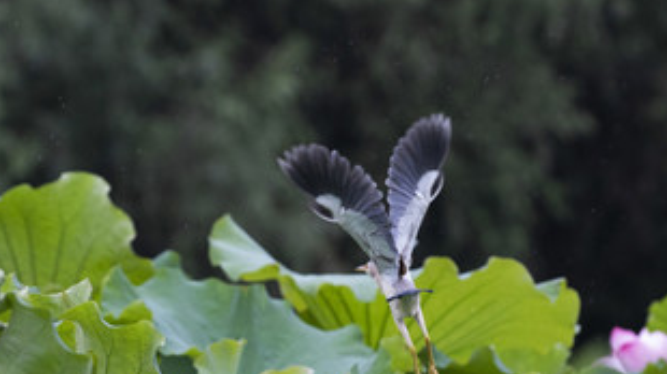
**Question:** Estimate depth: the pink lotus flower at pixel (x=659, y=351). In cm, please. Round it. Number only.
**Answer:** 376

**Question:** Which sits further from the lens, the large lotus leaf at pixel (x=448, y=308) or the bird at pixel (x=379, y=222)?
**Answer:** large lotus leaf

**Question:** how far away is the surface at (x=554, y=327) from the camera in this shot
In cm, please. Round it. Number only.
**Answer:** 377

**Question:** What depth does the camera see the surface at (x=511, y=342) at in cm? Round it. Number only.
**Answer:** 378

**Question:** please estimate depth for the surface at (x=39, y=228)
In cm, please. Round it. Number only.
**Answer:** 354

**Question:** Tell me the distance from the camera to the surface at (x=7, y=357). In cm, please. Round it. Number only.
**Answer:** 237

